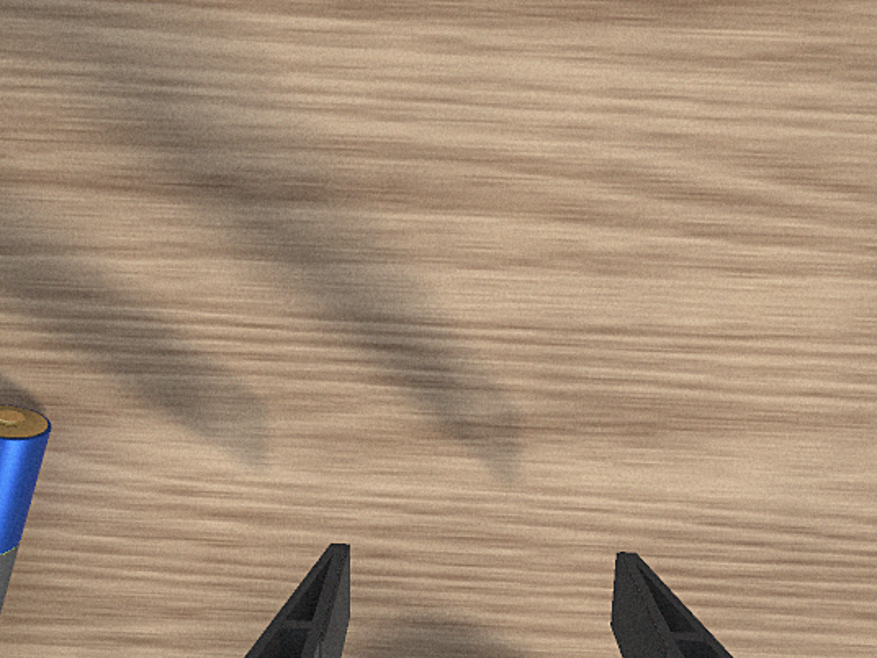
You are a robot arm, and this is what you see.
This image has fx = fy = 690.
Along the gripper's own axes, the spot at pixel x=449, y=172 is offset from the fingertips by 0.7 cm to the left, 8.8 cm up and 2.8 cm forward.
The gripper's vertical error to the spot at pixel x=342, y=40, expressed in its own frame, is 11.8 cm up.
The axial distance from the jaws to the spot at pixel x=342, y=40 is 2.8 cm.
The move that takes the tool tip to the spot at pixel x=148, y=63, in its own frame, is 7.6 cm to the left, 11.3 cm up and 2.8 cm forward.
